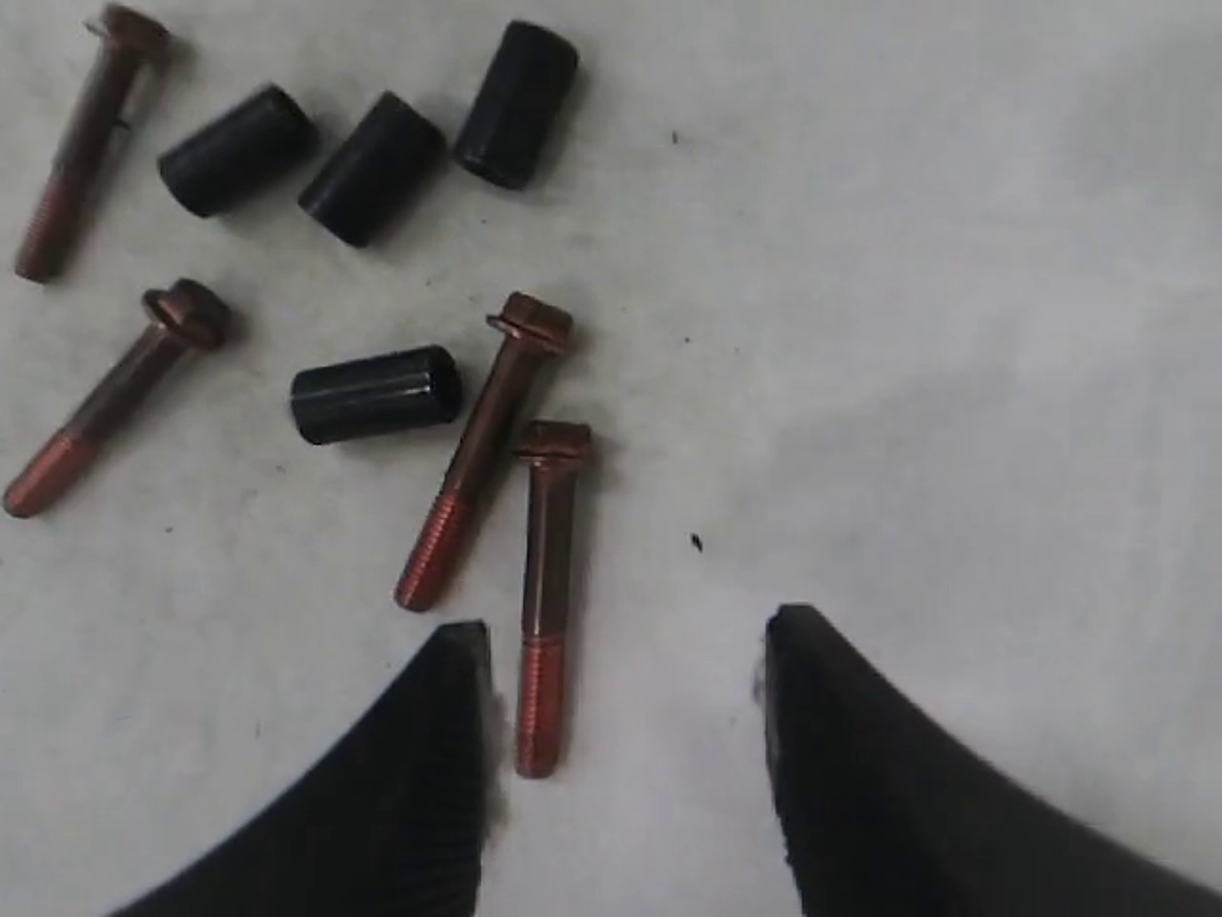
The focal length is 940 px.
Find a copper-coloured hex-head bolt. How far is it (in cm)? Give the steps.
Pixel: (537, 329)
Edge pixels: (395, 599), (542, 303)
Apparent span = sqrt((542 - 395)^2 + (599 - 303)^2) = 330 px
Actual span ≈ 7.1 cm
Distance from the camera = focal length * actual span / apparent span = 940 * 7.1 / 330 = 20.2 cm
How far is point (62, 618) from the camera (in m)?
0.224
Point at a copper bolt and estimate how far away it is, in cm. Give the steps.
Pixel: (554, 447)
Edge pixels: (552, 772), (554, 423)
Apparent span = sqrt((554 - 552)^2 + (772 - 423)^2) = 349 px
Actual span ≈ 7.2 cm
Distance from the camera = focal length * actual span / apparent span = 940 * 7.2 / 349 = 19.4 cm
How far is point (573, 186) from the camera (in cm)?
20.8
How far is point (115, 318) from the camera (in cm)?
22.9
